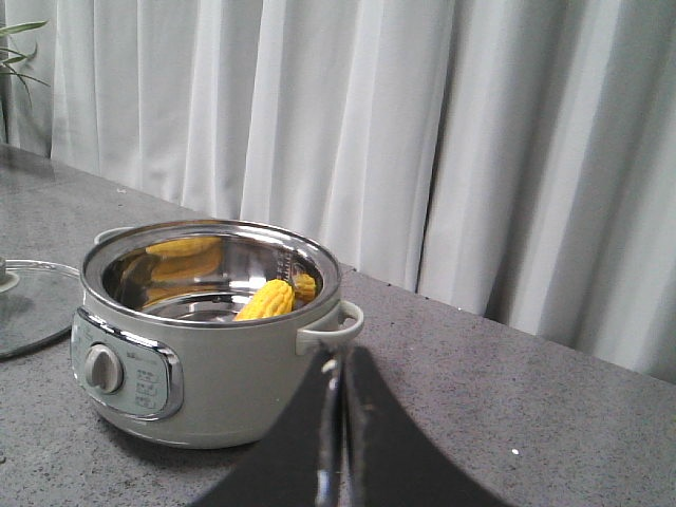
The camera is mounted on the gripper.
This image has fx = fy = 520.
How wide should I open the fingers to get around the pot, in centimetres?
23.7 centimeters
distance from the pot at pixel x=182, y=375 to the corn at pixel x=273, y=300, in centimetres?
14.8 centimeters
